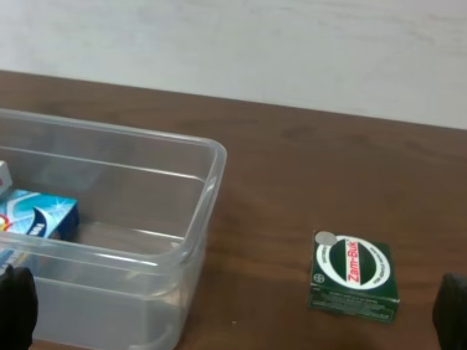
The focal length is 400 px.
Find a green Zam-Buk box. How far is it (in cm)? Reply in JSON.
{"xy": [353, 281], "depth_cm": 29.1}
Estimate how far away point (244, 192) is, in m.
0.419
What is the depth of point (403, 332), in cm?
28.8
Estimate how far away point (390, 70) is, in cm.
56.1
